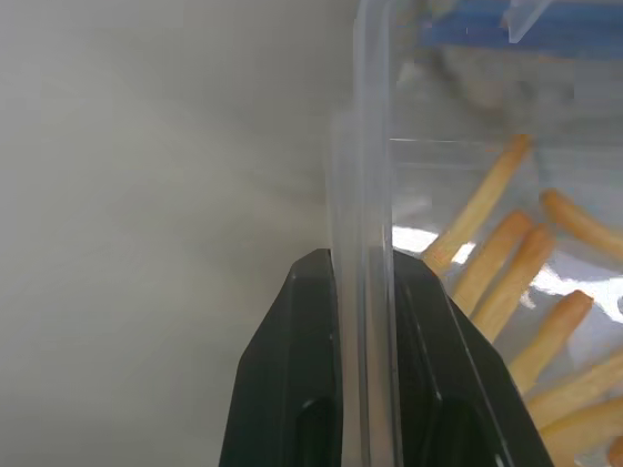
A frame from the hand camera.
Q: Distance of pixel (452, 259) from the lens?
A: Approximately 12.9 cm.
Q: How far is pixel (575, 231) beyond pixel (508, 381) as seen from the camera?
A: Approximately 7.6 cm.
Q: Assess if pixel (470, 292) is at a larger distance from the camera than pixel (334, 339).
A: Yes.
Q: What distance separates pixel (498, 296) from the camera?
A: Approximately 12.8 cm.
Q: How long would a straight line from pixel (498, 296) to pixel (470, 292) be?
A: Approximately 1.0 cm.
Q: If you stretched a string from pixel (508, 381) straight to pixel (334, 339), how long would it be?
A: Approximately 2.5 cm.
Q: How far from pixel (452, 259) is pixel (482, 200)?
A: Approximately 2.2 cm.
